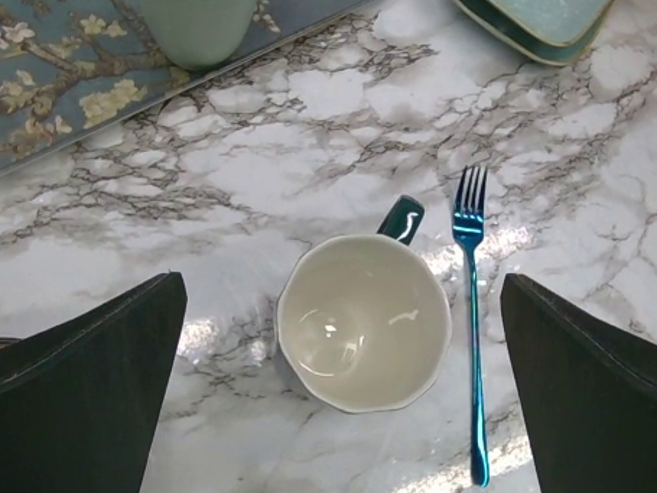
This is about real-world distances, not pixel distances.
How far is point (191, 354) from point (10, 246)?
0.416ft

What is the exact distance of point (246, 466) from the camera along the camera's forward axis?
0.344m

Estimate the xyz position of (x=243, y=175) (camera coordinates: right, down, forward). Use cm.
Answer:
(-5.8, -4.9, 39.0)

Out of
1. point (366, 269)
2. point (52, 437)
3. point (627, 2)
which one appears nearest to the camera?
point (52, 437)

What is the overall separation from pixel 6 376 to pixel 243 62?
339mm

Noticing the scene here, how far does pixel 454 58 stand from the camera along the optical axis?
446 millimetres

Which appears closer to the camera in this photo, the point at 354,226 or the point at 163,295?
the point at 163,295

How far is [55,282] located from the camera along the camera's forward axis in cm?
35.2

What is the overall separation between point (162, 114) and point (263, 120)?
0.069 meters

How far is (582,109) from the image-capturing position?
17.97 inches

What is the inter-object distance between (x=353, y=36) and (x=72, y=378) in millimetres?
388

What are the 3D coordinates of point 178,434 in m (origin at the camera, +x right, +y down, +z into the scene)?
(-0.087, 0.109, 0.342)

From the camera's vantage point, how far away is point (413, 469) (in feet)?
1.181

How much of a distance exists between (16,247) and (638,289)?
0.434 meters

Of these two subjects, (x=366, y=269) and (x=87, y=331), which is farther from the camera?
(x=366, y=269)

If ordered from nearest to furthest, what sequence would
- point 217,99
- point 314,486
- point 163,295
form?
1. point 163,295
2. point 314,486
3. point 217,99

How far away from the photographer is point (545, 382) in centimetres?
11.5

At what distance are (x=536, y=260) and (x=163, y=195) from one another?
268mm

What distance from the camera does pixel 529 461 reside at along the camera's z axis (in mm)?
374

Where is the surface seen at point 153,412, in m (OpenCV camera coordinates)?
(-0.040, 0.038, 0.135)

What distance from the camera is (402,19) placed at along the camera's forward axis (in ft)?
1.466

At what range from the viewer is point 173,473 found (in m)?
0.337
